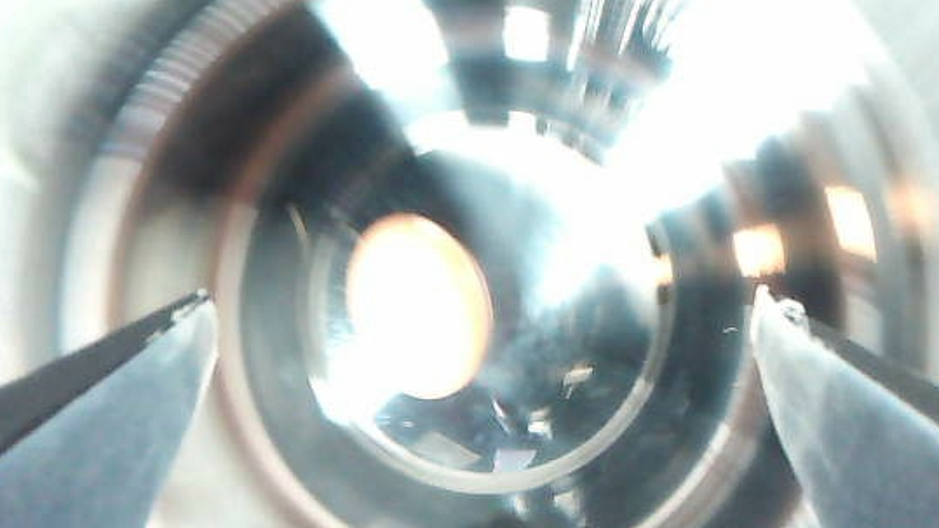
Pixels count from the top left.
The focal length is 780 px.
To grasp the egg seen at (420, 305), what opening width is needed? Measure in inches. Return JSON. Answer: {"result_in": 2.2}
